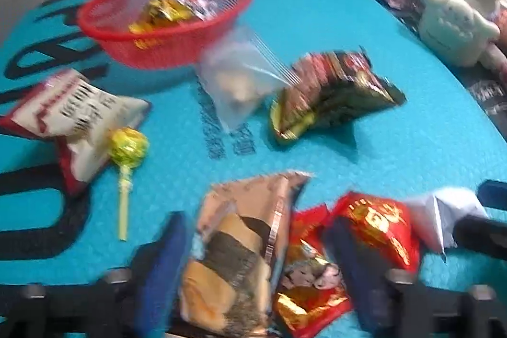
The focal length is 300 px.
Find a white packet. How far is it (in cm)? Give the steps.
Location: (239, 70)
Edges: (211, 97), (271, 51)
Apparent size = √((271 − 211)² + (97 − 51)²) = 76 px
Real size ≈ 6.0 cm
Depth = focal length × real size ÷ apparent size = 300 × 6.0 ÷ 76 = 23.7 cm
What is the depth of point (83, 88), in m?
0.172
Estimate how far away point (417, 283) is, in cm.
6.8
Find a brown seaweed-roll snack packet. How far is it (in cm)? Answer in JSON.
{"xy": [338, 89], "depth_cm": 19.5}
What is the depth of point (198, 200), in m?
0.187
